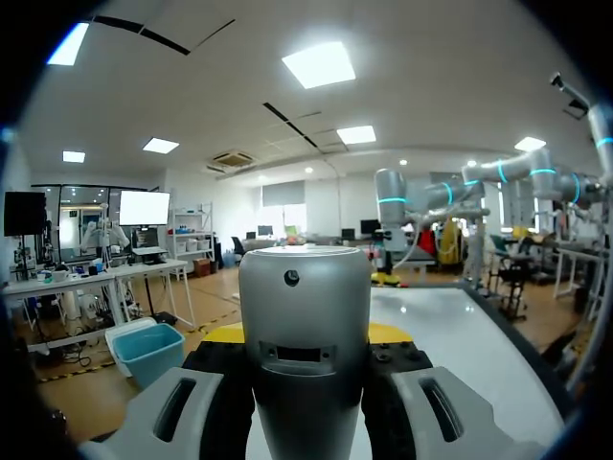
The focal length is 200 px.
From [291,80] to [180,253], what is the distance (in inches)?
156.21

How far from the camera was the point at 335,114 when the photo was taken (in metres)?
2.53

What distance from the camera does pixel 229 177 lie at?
4.96 m

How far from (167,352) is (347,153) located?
4.24 meters

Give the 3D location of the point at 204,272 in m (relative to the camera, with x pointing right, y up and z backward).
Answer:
(-2.427, -0.811, -4.121)

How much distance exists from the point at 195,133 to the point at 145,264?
2.29 metres

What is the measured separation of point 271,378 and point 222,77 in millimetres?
2424

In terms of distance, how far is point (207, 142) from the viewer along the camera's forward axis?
9.841 feet

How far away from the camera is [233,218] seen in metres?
5.53

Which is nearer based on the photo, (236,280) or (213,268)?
(236,280)

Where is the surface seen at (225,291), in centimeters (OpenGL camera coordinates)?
(-144.0, -92.2, -311.7)

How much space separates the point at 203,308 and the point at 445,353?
2.76m

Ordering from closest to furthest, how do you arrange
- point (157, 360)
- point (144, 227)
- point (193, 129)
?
point (157, 360)
point (144, 227)
point (193, 129)

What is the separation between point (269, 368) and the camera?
6.4 cm

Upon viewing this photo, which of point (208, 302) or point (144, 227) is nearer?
point (144, 227)

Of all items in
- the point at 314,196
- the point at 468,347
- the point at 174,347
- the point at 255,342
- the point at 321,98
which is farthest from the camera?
the point at 314,196

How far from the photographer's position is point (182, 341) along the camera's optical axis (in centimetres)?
101.7

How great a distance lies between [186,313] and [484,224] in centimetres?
376.8

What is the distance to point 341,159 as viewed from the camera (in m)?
4.20

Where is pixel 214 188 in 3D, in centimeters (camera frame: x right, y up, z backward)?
(-267.8, 134.4, -503.8)

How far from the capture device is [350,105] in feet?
7.47

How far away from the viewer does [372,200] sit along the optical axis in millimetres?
4841

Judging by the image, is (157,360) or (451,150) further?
(451,150)
